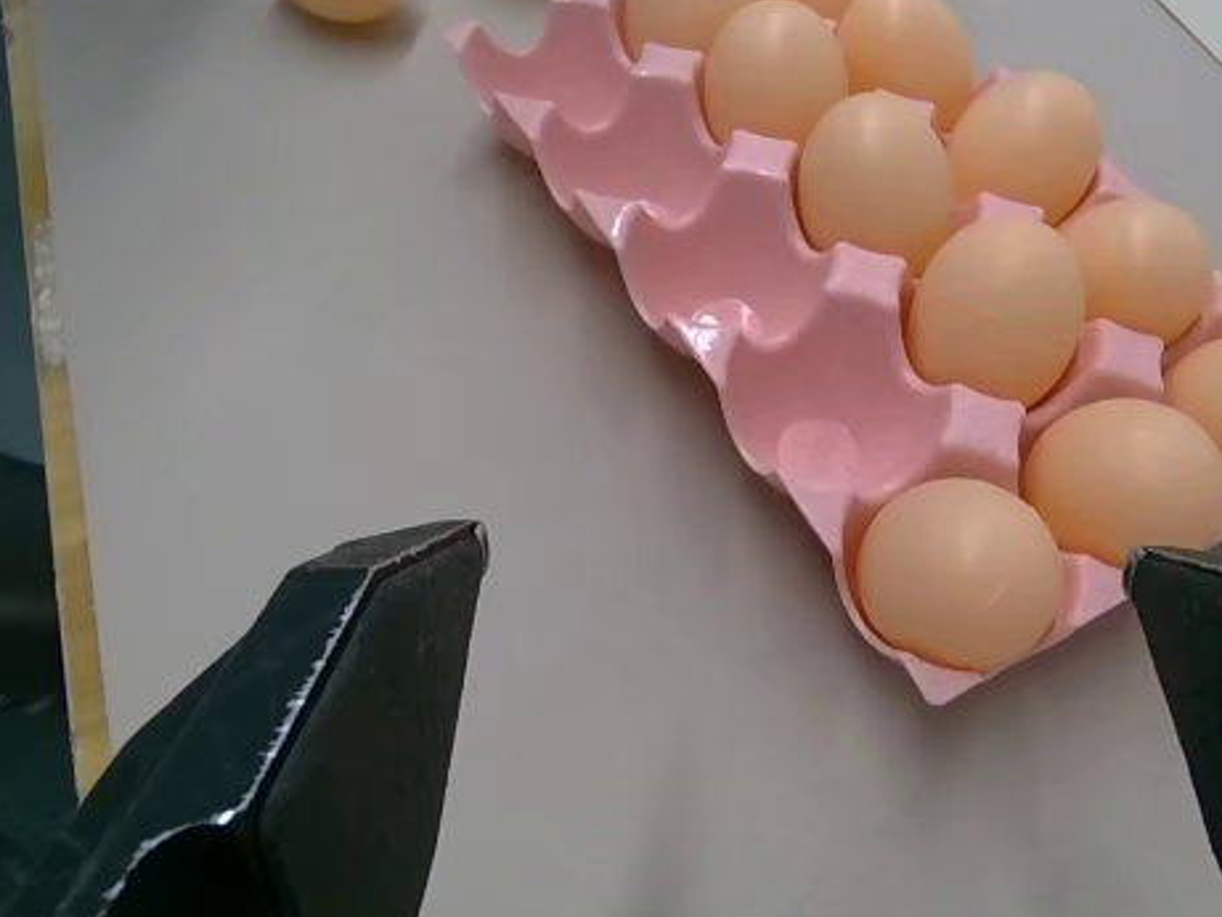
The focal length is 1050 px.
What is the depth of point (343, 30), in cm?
33.2
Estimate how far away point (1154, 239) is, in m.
0.250
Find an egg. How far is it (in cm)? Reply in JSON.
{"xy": [958, 563], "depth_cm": 19.6}
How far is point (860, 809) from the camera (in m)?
0.205
